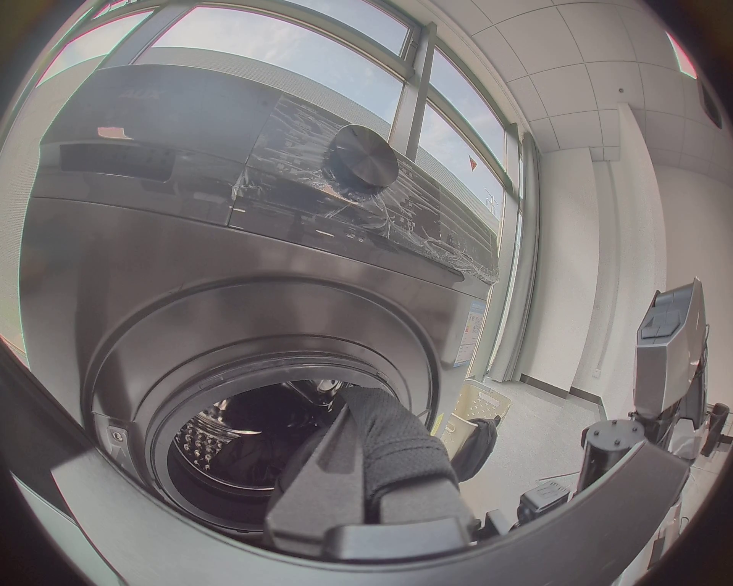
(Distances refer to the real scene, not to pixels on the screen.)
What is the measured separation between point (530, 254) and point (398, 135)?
1766 millimetres

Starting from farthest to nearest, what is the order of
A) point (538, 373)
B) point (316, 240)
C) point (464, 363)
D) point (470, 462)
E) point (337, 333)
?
1. point (538, 373)
2. point (470, 462)
3. point (464, 363)
4. point (337, 333)
5. point (316, 240)

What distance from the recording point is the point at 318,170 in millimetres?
126

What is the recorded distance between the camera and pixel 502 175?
154.2 centimetres

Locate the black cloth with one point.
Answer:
[397, 443]

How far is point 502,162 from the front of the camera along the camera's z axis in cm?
159.0

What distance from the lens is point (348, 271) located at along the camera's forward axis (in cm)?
16.0

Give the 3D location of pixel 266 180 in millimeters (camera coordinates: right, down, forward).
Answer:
(-64, -73, 109)

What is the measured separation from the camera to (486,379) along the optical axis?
5.748ft

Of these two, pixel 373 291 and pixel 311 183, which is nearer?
pixel 311 183

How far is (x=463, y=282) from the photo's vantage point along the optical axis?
254mm

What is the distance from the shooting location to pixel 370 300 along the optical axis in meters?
0.182

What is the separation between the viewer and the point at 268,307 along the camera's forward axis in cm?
13.9

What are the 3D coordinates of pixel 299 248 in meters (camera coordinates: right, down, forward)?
(-0.048, -0.031, 0.135)

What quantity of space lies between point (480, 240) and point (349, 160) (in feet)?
0.767

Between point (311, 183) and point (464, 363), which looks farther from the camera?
point (464, 363)

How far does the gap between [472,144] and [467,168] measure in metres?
0.250

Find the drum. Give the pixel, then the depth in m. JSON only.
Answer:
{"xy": [221, 443], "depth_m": 0.349}

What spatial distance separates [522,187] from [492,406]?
2.314m
